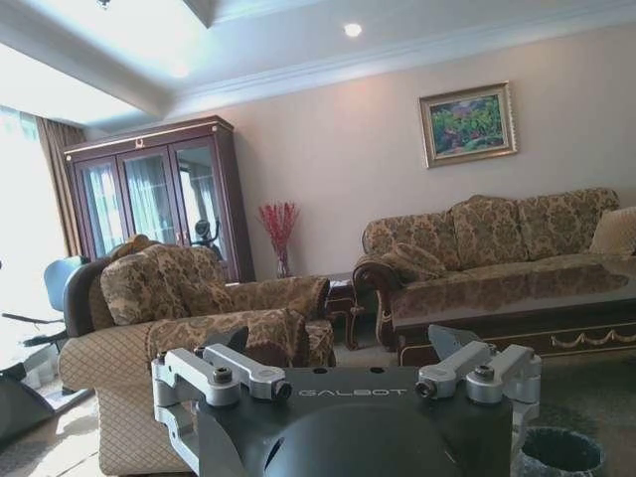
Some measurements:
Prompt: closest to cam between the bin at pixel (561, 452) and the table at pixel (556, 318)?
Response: the bin

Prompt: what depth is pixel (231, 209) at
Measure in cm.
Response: approximately 344.4 centimetres

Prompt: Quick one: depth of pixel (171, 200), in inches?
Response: approximately 137.2 inches

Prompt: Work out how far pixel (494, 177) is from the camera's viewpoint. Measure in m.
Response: approximately 3.471 metres

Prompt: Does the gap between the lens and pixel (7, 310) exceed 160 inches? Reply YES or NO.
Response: NO

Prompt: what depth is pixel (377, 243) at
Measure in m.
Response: approximately 3.327 metres

